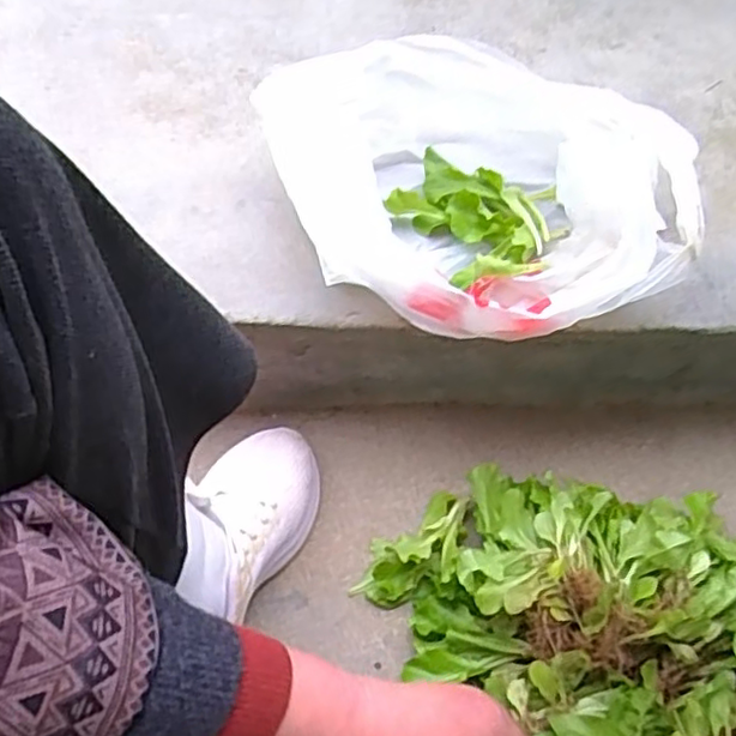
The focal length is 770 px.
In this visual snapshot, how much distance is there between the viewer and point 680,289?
613mm

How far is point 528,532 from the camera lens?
0.628 meters

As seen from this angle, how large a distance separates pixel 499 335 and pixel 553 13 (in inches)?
15.24

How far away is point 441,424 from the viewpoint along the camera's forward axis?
0.722 m

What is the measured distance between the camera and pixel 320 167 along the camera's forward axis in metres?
0.596

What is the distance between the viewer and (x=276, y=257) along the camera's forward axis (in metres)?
0.624

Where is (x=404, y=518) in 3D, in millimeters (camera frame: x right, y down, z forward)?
(32, 133, 683)

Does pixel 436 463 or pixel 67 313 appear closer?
pixel 67 313

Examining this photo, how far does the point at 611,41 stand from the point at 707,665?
1.841ft

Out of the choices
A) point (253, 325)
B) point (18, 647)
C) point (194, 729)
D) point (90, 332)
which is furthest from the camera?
point (253, 325)

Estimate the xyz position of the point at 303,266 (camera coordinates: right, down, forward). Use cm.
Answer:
(-5.1, -8.1, 62.0)

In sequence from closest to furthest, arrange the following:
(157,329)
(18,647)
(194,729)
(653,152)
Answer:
(18,647) → (194,729) → (157,329) → (653,152)

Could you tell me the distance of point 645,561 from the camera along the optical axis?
575mm

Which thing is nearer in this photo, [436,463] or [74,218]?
[74,218]

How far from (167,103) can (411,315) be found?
0.329 meters

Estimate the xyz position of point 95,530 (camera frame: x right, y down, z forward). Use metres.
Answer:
(-0.112, 0.066, 0.316)

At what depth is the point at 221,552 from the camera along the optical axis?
0.544 meters

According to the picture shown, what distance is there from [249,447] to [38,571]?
1.334 ft

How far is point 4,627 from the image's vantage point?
0.816ft

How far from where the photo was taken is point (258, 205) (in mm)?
651

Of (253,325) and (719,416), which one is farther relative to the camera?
(719,416)

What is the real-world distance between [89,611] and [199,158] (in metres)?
0.485

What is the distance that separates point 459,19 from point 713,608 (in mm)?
577
